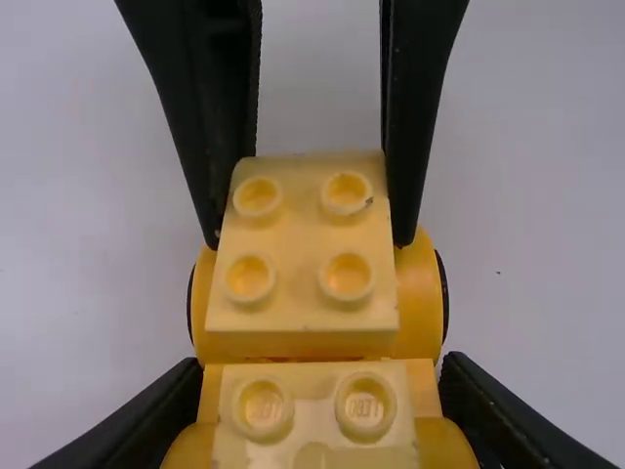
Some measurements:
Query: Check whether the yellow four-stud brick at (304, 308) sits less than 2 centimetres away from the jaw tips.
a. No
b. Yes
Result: a
